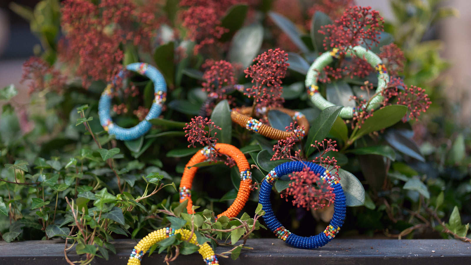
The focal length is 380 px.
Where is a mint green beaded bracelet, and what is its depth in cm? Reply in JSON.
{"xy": [328, 60], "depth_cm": 42.2}
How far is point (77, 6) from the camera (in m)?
0.467
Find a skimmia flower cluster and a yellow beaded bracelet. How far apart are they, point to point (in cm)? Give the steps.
Skimmia flower cluster: at (267, 78), depth ≈ 35.5 cm
Yellow beaded bracelet: at (165, 235), depth ≈ 33.0 cm
Offset across the image ≈ 16.8 cm
Depth offset = 35.5 − 33.0 = 2.5 cm
Straight-line distance = √(offset across the image² + depth offset²) = √(16.8² + 2.5²) = 17.0 cm
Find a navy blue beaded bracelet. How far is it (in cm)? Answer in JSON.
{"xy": [280, 227], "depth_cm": 35.6}
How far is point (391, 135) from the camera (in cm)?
42.4
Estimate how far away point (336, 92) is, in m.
0.424
